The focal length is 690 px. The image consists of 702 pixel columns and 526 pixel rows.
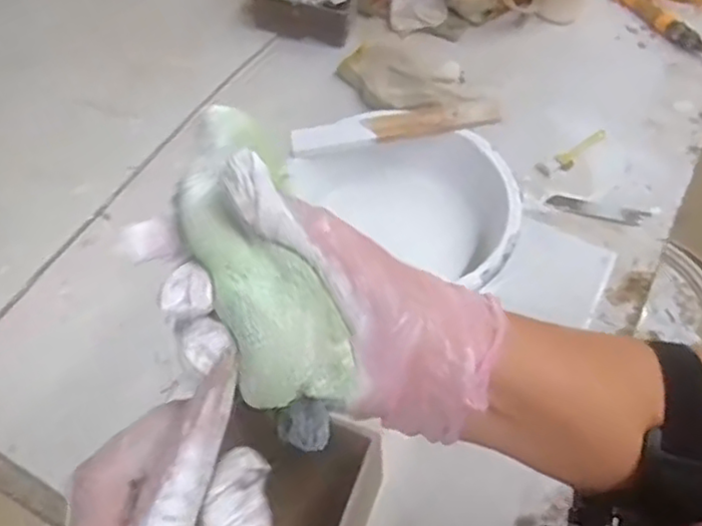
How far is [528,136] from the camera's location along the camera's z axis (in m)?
0.781

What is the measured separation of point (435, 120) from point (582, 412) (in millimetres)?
418

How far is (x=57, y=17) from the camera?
1.002 meters

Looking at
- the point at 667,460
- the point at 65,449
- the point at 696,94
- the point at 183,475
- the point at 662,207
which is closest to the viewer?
the point at 183,475

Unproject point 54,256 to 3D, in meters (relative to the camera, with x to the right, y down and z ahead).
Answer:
(-0.292, -0.007, 0.691)

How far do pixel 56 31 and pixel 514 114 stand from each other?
2.153 feet

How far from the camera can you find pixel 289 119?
0.814 meters

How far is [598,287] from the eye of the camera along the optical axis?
25.53 inches

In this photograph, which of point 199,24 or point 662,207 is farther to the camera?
point 199,24

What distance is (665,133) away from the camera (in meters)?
0.767

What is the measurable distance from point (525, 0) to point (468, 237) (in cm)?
41.0

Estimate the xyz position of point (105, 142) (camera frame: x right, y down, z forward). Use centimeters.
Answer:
(-27.6, -13.7, 78.2)

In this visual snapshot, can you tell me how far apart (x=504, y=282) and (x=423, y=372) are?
0.416 meters

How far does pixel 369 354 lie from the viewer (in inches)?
10.72

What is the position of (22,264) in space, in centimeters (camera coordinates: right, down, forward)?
(-32.0, 0.0, 68.6)

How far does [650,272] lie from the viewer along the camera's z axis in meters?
0.648

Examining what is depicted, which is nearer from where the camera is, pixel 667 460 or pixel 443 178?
pixel 667 460

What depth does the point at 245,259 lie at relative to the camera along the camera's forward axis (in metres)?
0.257

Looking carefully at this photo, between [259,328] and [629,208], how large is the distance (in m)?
0.557

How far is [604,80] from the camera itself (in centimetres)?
81.7

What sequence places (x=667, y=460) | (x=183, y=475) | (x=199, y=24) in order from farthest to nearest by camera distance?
(x=199, y=24), (x=667, y=460), (x=183, y=475)

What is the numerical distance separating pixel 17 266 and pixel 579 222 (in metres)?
0.562
